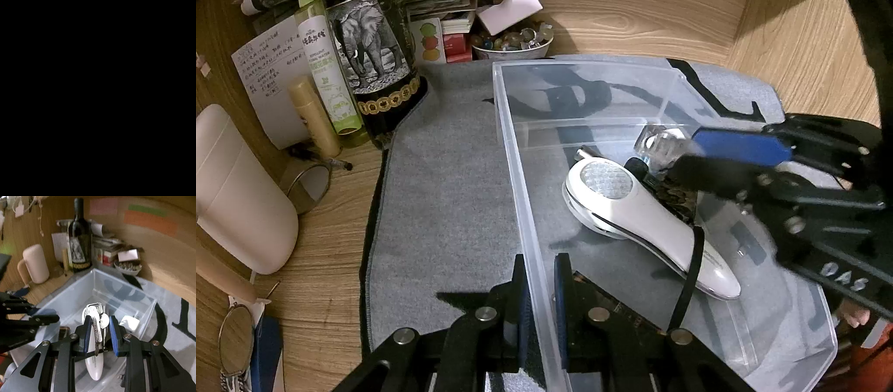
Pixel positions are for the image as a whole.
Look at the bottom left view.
[request] For point (x=119, y=330) and the bin seen at (x=117, y=292), whose distance to the camera is larger?
[reply] bin seen at (x=117, y=292)
[request] Need the closer of point (x=152, y=245) and point (x=91, y=355) to the camera.
[reply] point (x=91, y=355)
[request] Distance of point (x=45, y=225) from the lens (m)? Roughly is fine. Number only.
[reply] 0.27
[request] What's the distance from my viewpoint to point (x=61, y=246) (m)? Roughly is fine. Number only.
[reply] 0.35
[request] From where this photo was taken, how far away is point (x=49, y=319) (m)? Roughly is fine. Number only.
[reply] 0.14
[request] please estimate depth for point (x=70, y=294)
I need it in m. Roughly is fine. Number only.
[reply] 0.19
[request] How long would a straight line from the bin seen at (x=117, y=292) to point (x=45, y=225) be (m)? Roughly is fine. Number only.
[reply] 0.39
